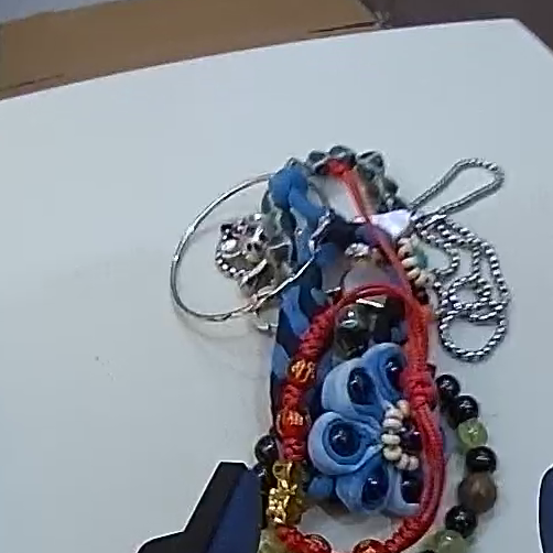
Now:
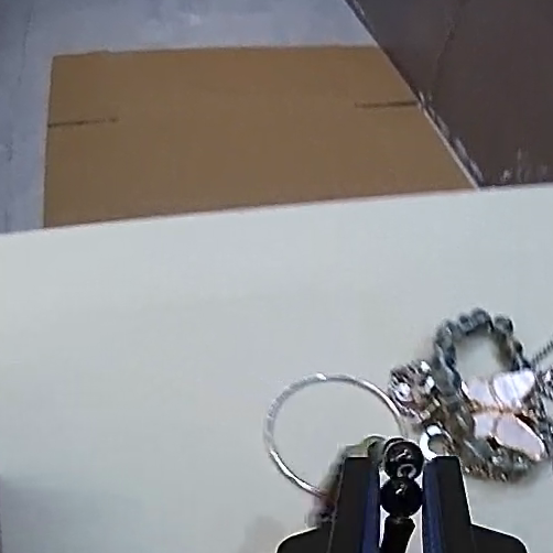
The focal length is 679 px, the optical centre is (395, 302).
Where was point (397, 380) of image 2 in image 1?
[225, 235]
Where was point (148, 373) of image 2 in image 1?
out of view
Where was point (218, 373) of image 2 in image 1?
[15, 251]
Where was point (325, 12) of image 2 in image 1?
out of view
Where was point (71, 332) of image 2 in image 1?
out of view
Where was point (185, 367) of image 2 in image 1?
out of view
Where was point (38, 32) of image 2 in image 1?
out of view
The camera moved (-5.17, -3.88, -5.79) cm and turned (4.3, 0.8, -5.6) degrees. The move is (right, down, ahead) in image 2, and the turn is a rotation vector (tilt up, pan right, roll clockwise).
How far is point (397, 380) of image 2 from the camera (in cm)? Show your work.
In image 1: (225, 235)
Lens distortion: small
Without the rotation = (225, 235) rotated by (-4.3, -0.8, 5.6) degrees = (221, 269)
Parallax in x = 221 - 397 = -176 px
Pixels from centre = 221 - 395 = -174 px
Depth = (focal length × move right - pixels from centre × move ahead) / parallax = (679 × (-5.17) - (-174) × (-5.79)) / (-176) = (-3510.43 - 1007.46) / (-176) = -4517.89 / (-176) = 25.7 cm
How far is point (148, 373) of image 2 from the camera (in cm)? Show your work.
In image 1: out of view, so can't triangulate
Estimated depth ≈ 23.0 cm
